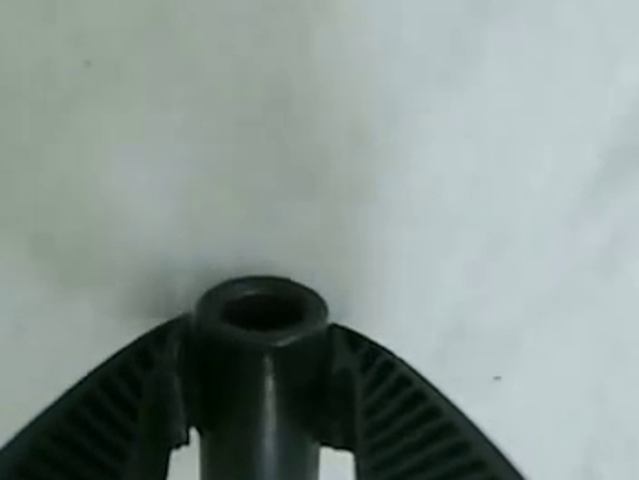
Let me know the depth of pixel (298, 195).
1. 3.1 inches
2. 5.1 inches
3. 1.9 inches
=> 2. 5.1 inches
How far apart are pixel (9, 353) and pixel (358, 337) in real space, point to point?
1. 2.5 inches
2. 12.0 inches
3. 5.5 inches
=> 1. 2.5 inches
What's the distance to pixel (358, 350) from the camera position?
1. 2.8 inches
2. 4.8 inches
=> 2. 4.8 inches
distance from camera to pixel (420, 330)?
1. 5.6 inches
2. 2.9 inches
3. 1.5 inches
4. 10.6 inches
=> 1. 5.6 inches
What's the depth of pixel (358, 337) in this frame?
1. 4.9 inches
2. 8.9 inches
=> 1. 4.9 inches
If you measured straight from pixel (358, 350) to pixel (525, 146) with a ruler, what would you get?
1. 1.6 inches
2. 2.3 inches
3. 3.3 inches
=> 1. 1.6 inches
Please report the distance between the lens and pixel (9, 353).
1. 9.9 inches
2. 3.3 inches
3. 5.7 inches
4. 17.3 inches
=> 3. 5.7 inches
How far into the scene is pixel (525, 146), counting from the camera?
1. 11.9 inches
2. 4.9 inches
3. 7.7 inches
=> 2. 4.9 inches
